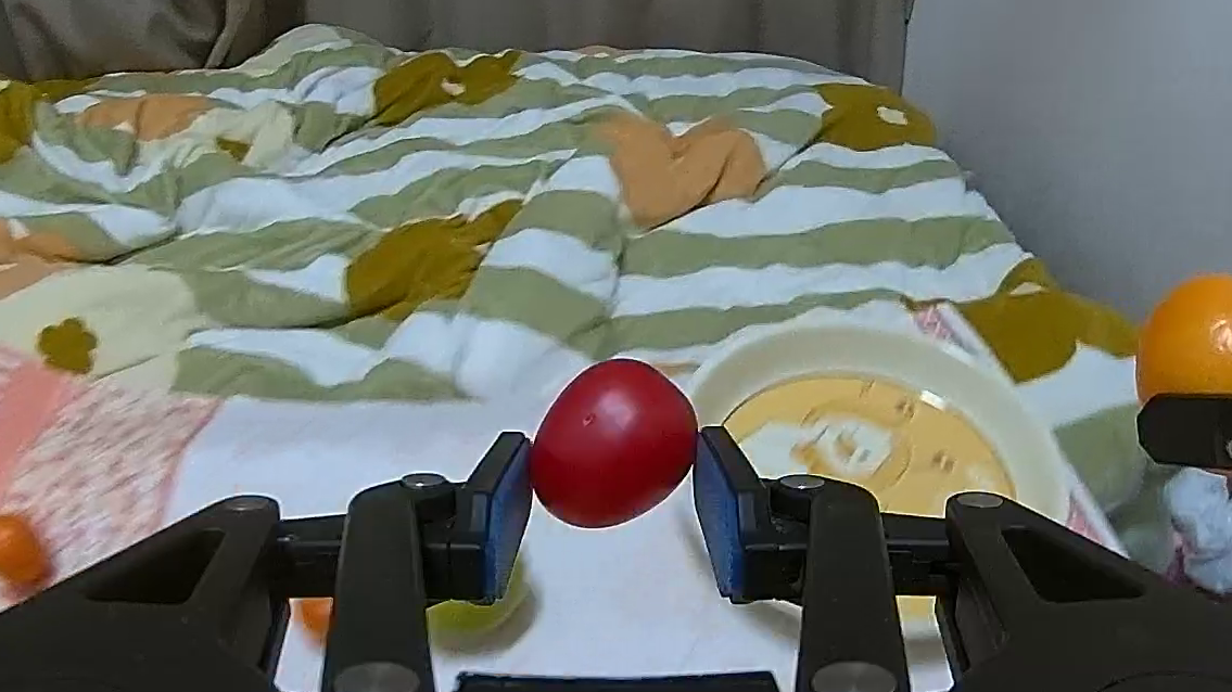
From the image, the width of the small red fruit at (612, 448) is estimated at 3.4 cm.
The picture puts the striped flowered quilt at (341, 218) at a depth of 87.3 cm.
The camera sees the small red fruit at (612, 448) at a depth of 14.4 cm.
